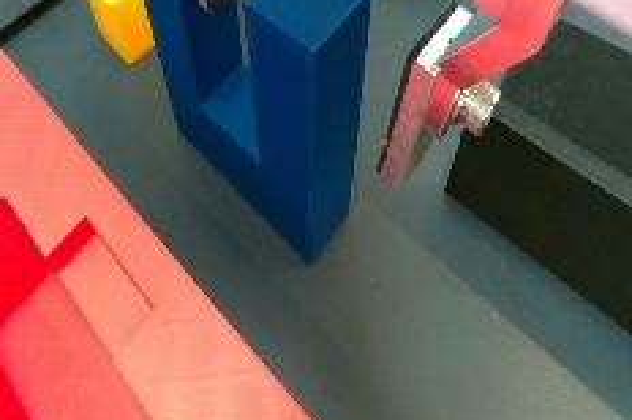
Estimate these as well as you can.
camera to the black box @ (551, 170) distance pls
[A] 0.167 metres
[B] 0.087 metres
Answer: [A] 0.167 metres
